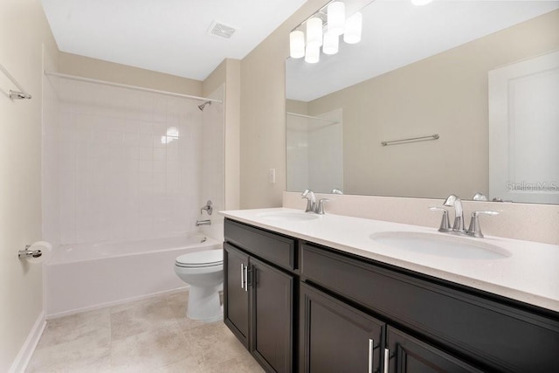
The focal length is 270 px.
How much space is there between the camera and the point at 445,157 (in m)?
1.18

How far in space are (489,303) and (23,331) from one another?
2200mm

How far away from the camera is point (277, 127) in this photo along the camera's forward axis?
2.21 metres

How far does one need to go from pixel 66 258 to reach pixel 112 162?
3.60 feet

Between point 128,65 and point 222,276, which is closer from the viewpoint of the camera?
point 222,276

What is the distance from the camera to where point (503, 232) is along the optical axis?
38.6 inches

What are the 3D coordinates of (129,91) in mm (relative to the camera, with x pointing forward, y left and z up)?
(2996, 1650, 1049)

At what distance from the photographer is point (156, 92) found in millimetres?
2674

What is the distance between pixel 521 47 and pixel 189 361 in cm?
213

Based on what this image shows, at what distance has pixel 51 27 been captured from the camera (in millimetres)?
2213

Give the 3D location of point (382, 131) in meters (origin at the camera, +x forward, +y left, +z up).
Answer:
(1.45, -0.55, 0.29)

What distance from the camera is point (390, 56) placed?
143 centimetres

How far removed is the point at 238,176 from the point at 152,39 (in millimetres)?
1429

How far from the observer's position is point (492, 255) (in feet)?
2.89

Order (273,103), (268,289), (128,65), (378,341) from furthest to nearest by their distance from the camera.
(128,65)
(273,103)
(268,289)
(378,341)

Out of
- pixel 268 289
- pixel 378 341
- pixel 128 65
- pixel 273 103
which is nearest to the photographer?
pixel 378 341

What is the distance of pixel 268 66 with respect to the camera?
231 centimetres

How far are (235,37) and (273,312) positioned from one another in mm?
2179

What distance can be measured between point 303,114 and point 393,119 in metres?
0.75

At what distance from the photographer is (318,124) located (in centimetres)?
187

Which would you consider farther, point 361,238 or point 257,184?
point 257,184

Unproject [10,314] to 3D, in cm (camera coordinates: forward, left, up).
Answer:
(135, 134, -64)
